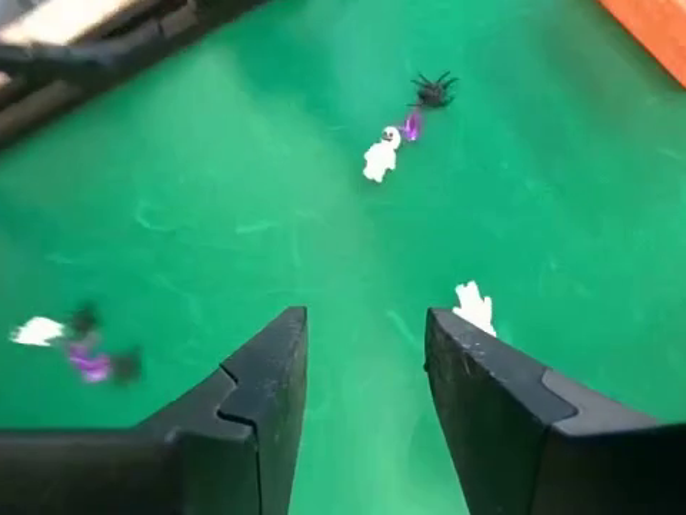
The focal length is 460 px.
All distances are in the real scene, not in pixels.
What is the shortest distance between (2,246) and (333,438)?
1.153ft

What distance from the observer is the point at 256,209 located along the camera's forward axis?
0.326 m

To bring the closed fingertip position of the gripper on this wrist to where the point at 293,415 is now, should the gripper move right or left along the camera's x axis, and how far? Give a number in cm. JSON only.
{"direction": "left", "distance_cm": 1.7}

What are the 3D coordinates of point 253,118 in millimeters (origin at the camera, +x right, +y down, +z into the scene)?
(-69, -107, 354)

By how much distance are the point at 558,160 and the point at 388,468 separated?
0.195m

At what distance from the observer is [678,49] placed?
0.239 metres

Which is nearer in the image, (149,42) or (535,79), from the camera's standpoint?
(535,79)

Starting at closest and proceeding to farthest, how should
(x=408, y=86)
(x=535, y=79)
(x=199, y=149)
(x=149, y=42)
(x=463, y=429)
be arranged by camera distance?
1. (x=463, y=429)
2. (x=535, y=79)
3. (x=408, y=86)
4. (x=199, y=149)
5. (x=149, y=42)

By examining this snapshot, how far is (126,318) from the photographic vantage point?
33.3 cm

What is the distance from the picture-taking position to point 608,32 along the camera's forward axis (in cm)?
28.3

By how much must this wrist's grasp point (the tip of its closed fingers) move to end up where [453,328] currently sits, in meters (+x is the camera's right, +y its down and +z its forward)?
(0.014, -0.004, -0.017)

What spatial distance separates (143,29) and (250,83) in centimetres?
13.5

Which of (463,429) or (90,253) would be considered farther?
(90,253)

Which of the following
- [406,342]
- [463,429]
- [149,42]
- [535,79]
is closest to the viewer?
[463,429]

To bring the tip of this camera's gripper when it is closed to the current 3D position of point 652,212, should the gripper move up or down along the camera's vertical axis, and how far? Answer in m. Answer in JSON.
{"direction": "up", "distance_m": 0.041}

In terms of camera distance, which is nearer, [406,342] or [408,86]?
[406,342]

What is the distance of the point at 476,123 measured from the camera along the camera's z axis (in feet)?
0.957

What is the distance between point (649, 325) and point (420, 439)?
126 millimetres

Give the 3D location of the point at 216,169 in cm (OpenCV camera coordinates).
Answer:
(-9.6, -6.7, 35.0)

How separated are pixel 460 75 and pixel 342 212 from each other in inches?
4.72

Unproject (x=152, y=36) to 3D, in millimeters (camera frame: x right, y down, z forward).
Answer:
(-170, -197, 407)

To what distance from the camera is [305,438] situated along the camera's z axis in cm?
26.4

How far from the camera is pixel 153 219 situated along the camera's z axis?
0.355m

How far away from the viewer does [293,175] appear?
0.324m

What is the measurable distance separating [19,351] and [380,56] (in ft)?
1.172

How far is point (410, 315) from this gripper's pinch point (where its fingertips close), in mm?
161

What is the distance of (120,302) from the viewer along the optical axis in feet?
1.113
